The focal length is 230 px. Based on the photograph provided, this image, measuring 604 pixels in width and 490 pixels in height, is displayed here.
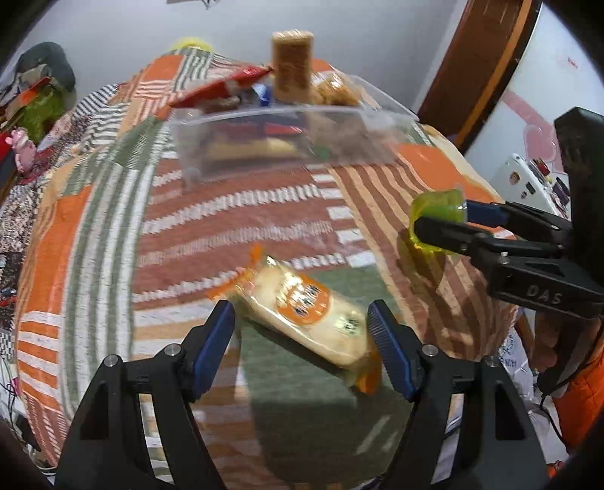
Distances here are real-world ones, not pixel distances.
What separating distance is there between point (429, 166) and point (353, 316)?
0.266 m

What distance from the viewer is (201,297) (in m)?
0.153

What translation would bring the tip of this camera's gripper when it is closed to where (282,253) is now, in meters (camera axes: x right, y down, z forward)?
(-0.015, -0.028, 0.041)

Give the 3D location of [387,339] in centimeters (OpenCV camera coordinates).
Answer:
(3.5, 3.9, 8.5)

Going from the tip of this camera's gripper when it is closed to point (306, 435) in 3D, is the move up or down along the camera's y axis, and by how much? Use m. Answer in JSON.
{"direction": "down", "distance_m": 0.080}

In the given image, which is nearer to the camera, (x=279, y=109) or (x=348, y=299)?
(x=348, y=299)

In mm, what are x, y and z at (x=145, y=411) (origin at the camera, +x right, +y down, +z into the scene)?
(-110, 116, 100)

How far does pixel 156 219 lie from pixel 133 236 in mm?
29

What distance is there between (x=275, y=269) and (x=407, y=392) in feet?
0.315

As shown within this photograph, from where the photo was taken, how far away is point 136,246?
0.566ft

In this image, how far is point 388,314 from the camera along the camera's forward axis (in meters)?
0.097

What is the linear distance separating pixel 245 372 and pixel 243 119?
0.625 ft

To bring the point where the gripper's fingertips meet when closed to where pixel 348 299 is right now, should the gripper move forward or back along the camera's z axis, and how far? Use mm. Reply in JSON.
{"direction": "forward", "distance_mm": 20}

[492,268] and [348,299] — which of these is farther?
[348,299]

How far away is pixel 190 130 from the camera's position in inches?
6.25

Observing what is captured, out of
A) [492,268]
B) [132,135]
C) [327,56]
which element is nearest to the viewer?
[492,268]

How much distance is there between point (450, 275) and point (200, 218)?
0.220 metres

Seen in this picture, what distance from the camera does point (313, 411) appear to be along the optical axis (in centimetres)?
11.3

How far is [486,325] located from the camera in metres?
0.136

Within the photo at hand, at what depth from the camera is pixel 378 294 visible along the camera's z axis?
0.154 meters

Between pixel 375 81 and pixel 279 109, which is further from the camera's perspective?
pixel 375 81

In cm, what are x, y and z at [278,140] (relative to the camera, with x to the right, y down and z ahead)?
(-2.3, -9.8, 20.2)

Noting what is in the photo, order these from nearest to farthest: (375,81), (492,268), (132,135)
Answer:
(492,268)
(132,135)
(375,81)

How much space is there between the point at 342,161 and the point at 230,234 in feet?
0.488

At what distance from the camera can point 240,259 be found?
0.547ft

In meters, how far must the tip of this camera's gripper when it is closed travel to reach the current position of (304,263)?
0.042

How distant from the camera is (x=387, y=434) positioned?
10.2cm
